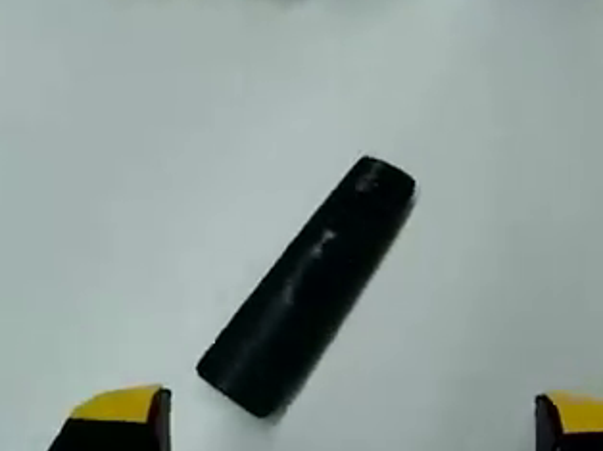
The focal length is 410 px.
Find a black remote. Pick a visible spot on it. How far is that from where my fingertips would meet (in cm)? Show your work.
Where the fingertips would meet: pixel (350, 348), depth ~ 12.4 cm
Black remote: pixel (281, 331), depth ~ 16.8 cm
Ahead = object depth - fingertip depth = 16.8 - 12.4 = 4.4 cm
Right of the fingertips ~ -3.1 cm
Down from the fingertips ~ 1.0 cm
Distance = sqrt(ahead**2 + right**2 + down**2) = sqrt(4.4**2 + (-3.1)**2 + 1.0**2) = 5.5 cm
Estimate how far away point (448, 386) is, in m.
0.174
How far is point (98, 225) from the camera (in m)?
0.197
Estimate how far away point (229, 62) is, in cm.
30.0
